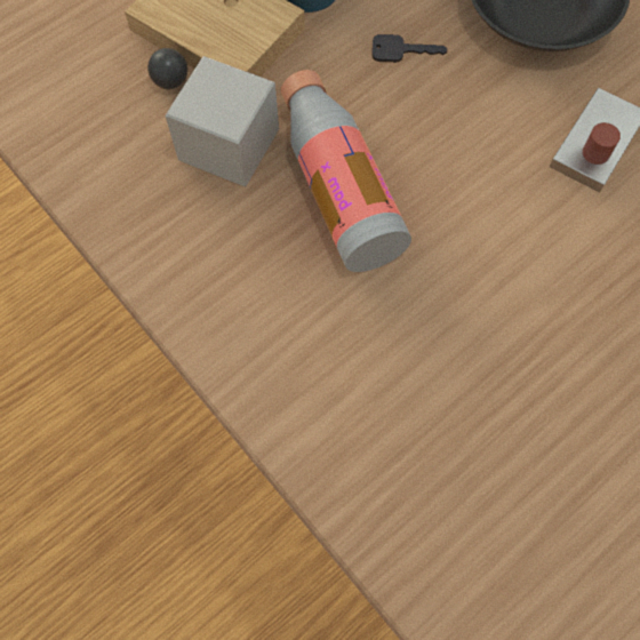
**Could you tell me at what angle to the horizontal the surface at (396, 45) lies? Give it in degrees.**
0°

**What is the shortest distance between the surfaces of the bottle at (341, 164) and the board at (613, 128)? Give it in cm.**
12.4 cm

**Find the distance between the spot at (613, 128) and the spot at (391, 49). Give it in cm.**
17.8 cm

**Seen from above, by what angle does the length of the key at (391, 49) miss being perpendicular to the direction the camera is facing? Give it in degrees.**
3°

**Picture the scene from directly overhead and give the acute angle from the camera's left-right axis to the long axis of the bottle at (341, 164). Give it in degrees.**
69°

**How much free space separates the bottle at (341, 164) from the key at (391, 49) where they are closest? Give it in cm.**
5.9 cm

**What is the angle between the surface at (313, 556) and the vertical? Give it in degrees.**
90°

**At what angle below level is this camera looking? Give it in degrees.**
67°

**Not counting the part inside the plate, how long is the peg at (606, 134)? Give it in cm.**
2.2 cm

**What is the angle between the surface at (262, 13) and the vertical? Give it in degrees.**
90°

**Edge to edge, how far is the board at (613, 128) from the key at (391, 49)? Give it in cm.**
11.3 cm

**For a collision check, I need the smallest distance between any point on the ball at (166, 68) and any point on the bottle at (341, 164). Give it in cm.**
7.5 cm

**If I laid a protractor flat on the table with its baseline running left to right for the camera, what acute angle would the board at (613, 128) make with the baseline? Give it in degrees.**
57°

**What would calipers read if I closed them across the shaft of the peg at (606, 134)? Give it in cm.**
2.0 cm

